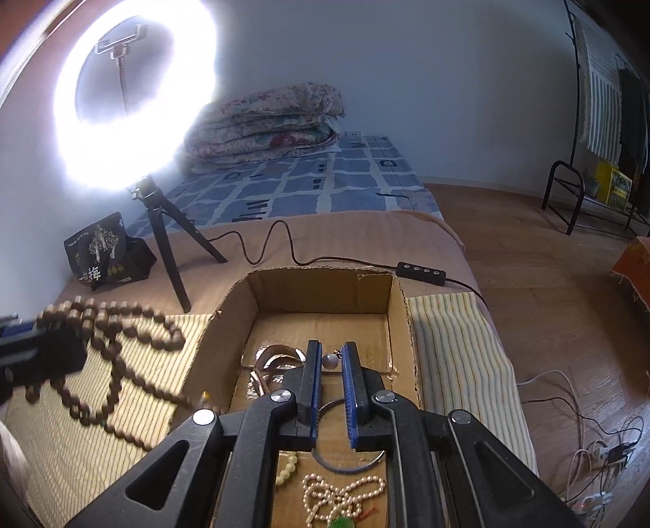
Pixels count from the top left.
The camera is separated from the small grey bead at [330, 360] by 0.126 m.
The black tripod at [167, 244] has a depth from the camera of 0.300 m.
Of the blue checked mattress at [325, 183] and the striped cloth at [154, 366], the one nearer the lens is the striped cloth.
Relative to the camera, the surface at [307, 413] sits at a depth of 0.072 m.
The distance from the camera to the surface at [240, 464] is 0.047 m.
